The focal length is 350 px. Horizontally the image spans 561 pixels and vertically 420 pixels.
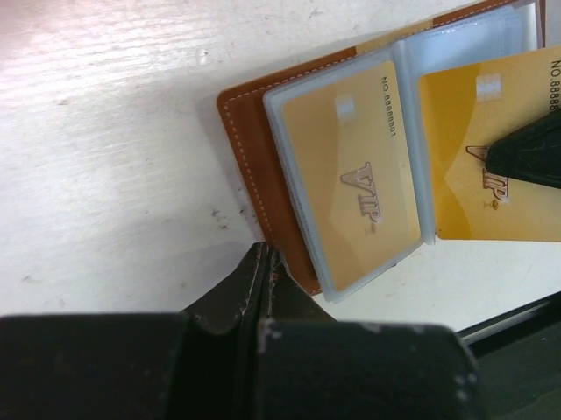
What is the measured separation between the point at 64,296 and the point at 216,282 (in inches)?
2.47

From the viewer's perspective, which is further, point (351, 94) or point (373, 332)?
point (351, 94)

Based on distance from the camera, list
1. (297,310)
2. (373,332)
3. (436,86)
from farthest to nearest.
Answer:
(436,86) → (297,310) → (373,332)

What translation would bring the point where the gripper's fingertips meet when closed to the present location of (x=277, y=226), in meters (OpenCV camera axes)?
(0.004, -0.012, 0.002)

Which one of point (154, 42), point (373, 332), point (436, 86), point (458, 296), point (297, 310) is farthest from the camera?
point (458, 296)

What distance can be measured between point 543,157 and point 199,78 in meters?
0.136

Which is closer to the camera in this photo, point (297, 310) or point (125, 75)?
point (297, 310)

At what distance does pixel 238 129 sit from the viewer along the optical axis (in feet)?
0.443

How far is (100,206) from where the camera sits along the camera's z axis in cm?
13.5

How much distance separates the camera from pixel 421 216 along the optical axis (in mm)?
167

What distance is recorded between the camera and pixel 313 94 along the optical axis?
0.123 metres

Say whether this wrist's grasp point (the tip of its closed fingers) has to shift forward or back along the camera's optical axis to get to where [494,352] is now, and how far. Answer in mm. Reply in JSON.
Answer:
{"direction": "forward", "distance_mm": 88}

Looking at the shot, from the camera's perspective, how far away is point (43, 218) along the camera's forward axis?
0.131 metres

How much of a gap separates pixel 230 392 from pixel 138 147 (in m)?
0.102

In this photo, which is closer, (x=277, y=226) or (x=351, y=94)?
(x=351, y=94)

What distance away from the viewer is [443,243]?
0.626ft

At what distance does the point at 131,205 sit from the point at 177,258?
30 millimetres

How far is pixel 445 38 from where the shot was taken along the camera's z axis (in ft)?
0.470

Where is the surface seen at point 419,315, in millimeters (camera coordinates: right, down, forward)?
(84, 60, 204)

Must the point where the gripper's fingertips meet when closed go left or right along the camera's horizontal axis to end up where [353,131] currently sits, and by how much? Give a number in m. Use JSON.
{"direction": "right", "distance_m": 0.034}

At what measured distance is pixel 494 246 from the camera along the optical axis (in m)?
0.203

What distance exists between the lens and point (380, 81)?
0.442 feet

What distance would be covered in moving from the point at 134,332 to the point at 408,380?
0.083 ft

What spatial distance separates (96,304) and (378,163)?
0.442ft

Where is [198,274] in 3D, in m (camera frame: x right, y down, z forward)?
(-0.036, 0.027, 0.156)

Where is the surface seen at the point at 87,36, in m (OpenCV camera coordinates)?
(-0.065, -0.061, 0.116)

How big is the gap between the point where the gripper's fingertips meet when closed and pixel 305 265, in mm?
20
